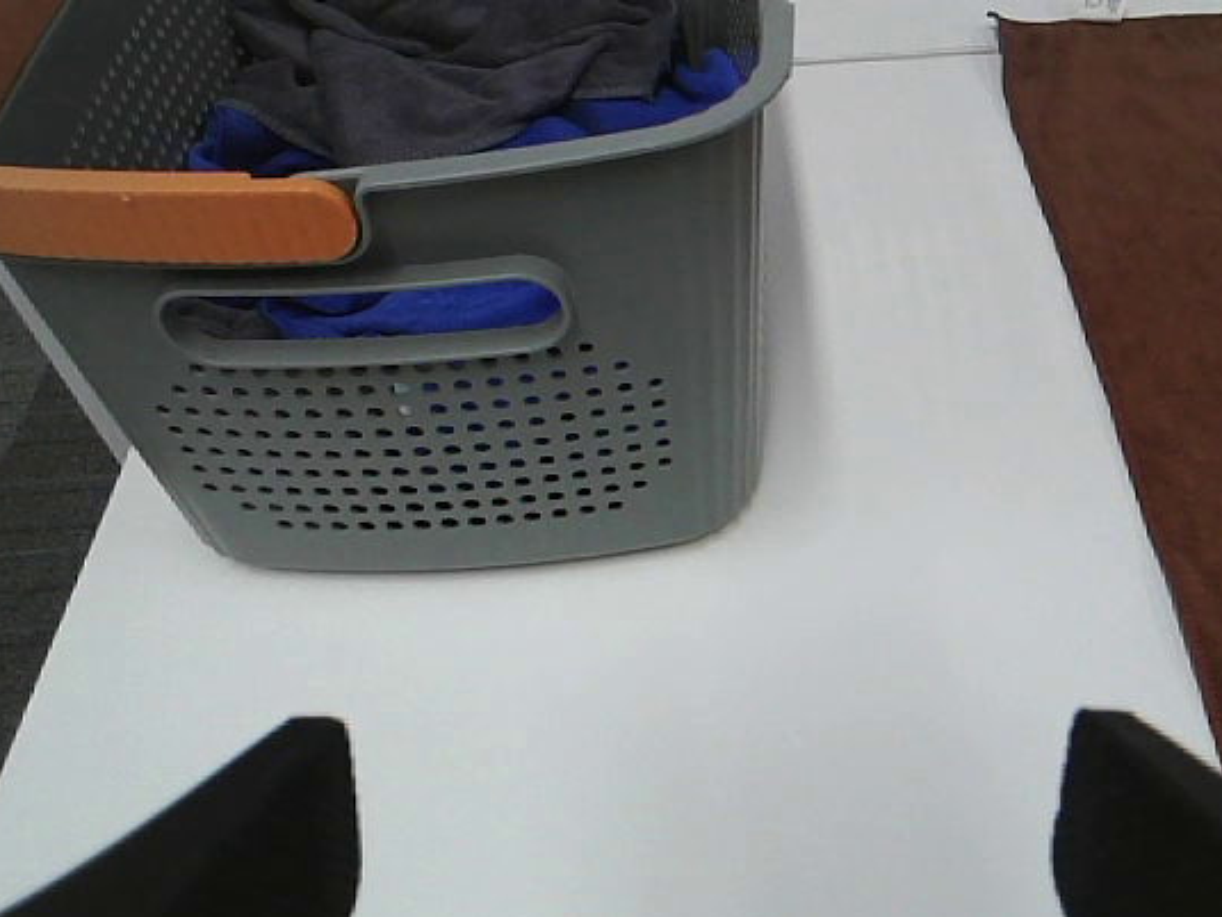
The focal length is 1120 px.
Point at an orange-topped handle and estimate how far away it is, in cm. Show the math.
Location: (165, 217)
Opposite edges: (168, 266), (170, 173)
Apparent size = sqrt((170 - 168)^2 + (266 - 173)^2) = 93 px
Physical size: about 2.5 cm
Distance from the camera = focal length * physical size / apparent size = 1120 * 2.5 / 93 = 30.1 cm
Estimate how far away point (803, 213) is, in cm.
58.5
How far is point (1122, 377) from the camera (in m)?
0.49
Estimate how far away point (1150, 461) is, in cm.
46.0
